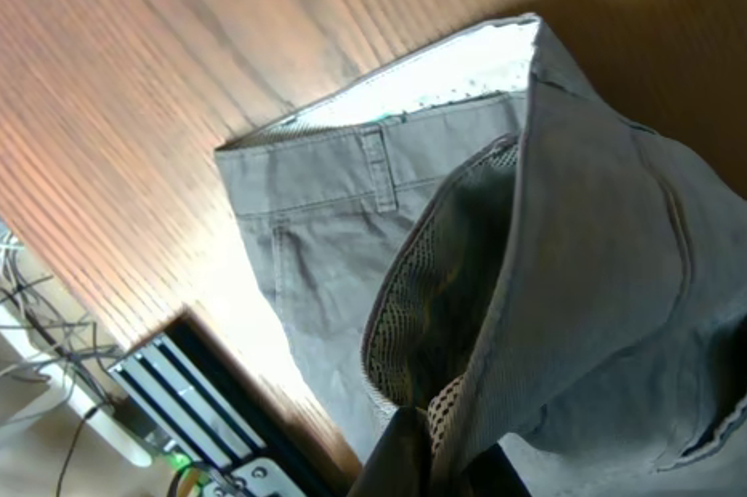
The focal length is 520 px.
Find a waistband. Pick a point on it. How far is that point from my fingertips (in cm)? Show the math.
Where the fingertips would meet: pixel (432, 435), depth ≈ 9.5 cm
Waistband: pixel (372, 159), depth ≈ 28.0 cm
Forward = object depth - fingertip depth = 28.0 - 9.5 = 18.5 cm
Right of the fingertips ≈ -3.4 cm
Down from the fingertips ≈ -8.3 cm
Straight-line distance = √(forward² + right² + down²) = √(18.5² + (-3.4)² + (-8.3)²) = 20.6 cm
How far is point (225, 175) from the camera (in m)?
0.303
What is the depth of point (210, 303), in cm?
34.2
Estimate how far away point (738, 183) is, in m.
0.273
